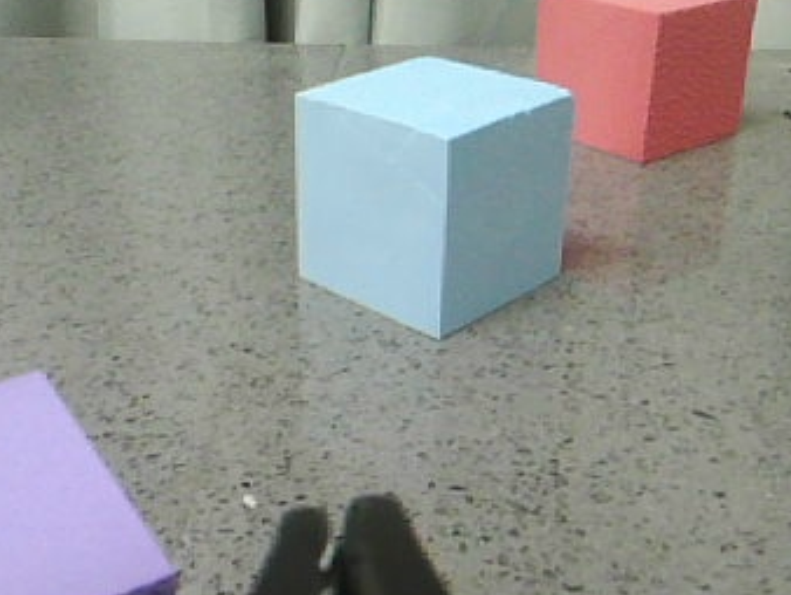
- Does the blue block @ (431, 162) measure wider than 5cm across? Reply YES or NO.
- YES
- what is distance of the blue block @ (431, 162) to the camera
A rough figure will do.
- 31cm or so.
